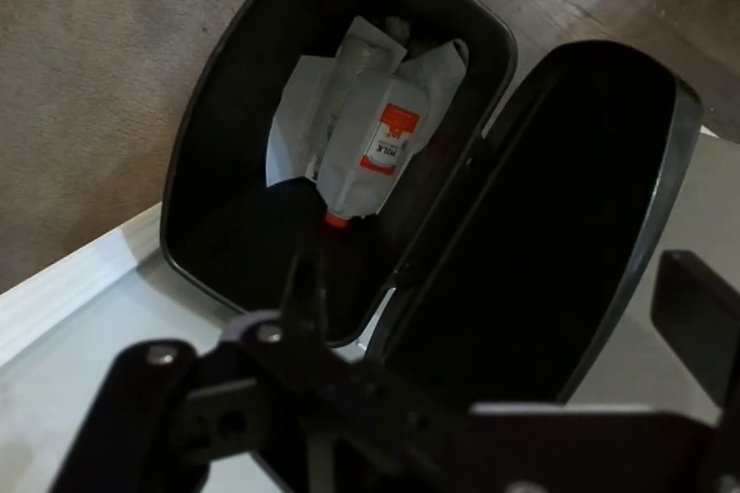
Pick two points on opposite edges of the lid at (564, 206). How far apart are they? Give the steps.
Real size ≈ 28.7 cm
Endpoints: (469, 401), (640, 52)
Size in the image = √((640 - 469)² + (401 - 52)²) = 389 px
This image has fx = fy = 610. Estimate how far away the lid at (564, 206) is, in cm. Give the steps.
Depth = focal length × real size / size in the image = 610 × 28.7 / 389 = 45.0 cm
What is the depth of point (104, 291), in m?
0.65
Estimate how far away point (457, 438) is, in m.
0.08
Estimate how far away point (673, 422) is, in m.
0.10
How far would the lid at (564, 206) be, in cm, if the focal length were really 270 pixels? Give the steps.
Depth = focal length × real size / size in the image = 270 × 28.7 / 389 = 19.9 cm
